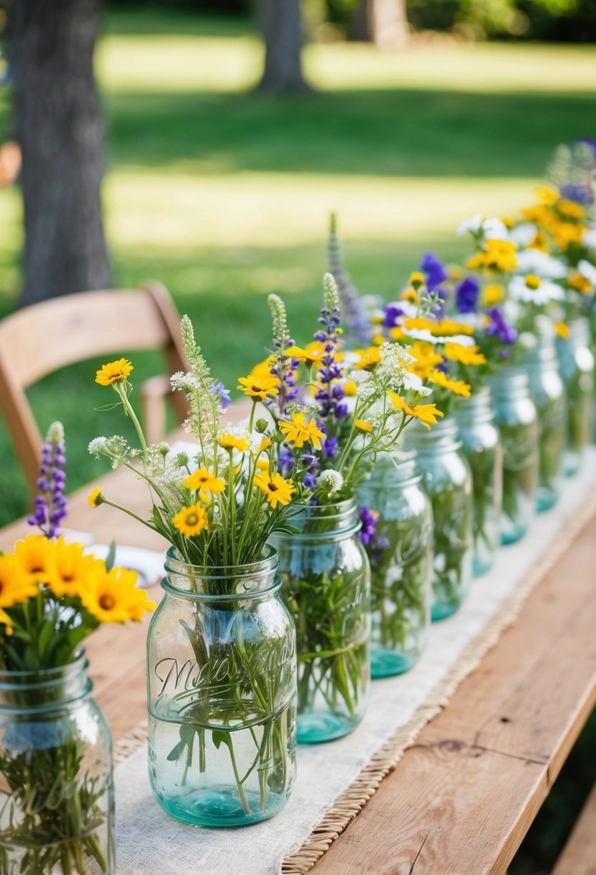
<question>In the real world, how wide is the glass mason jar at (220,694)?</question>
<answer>I'd say 3.8 in.</answer>
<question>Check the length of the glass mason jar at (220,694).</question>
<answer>About 6.8 in.</answer>
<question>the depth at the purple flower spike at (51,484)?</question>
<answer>Its depth is about 43.4 in.</answer>
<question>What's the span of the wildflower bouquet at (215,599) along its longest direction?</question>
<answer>Somewhere around 13.4 in.</answer>
